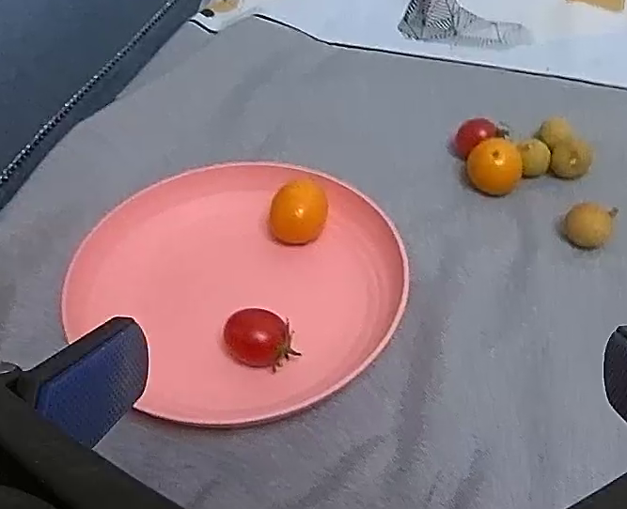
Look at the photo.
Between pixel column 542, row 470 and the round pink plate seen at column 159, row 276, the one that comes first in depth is pixel column 542, row 470.
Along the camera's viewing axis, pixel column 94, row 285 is 40.8 cm out.
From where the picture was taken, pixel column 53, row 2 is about 48.3 cm away.
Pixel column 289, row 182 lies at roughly 43.5 cm from the camera.
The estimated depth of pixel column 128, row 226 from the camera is 43.8 cm.
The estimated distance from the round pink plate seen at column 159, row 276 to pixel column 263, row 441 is 12.9 cm.
